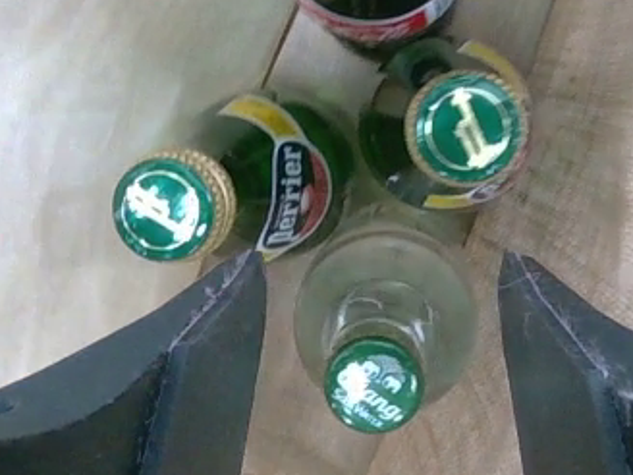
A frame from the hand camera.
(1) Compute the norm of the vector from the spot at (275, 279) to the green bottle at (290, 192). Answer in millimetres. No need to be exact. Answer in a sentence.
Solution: The spot at (275, 279) and the green bottle at (290, 192) are 142 millimetres apart.
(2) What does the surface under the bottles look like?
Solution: Light wood-look surface
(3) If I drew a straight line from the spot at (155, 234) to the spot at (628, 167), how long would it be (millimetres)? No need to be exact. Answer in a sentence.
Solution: In the real scene, the spot at (155, 234) and the spot at (628, 167) are separated by 131 millimetres, point to point.
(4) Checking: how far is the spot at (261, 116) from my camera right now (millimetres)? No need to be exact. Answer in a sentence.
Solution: The distance between the lens and the spot at (261, 116) is 241 millimetres.
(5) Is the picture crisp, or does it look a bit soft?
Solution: A bit soft
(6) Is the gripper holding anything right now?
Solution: No, its fingers are open
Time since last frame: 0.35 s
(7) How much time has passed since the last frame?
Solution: 0.35 s
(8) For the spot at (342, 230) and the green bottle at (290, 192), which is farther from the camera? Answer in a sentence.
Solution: Of the spot at (342, 230) and the green bottle at (290, 192), the one with the larger depth is the spot at (342, 230).
